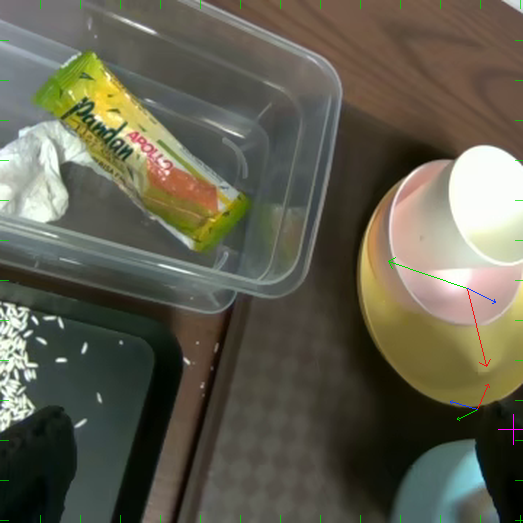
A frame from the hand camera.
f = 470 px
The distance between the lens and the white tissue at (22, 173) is 251 mm.
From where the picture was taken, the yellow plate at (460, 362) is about 368 mm away.
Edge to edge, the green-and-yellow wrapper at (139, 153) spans 44 mm.
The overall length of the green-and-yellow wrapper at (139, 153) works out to 135 mm.
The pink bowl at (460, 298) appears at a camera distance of 357 mm.
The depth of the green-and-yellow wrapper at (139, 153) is 290 mm.
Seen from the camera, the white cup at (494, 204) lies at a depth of 306 mm.
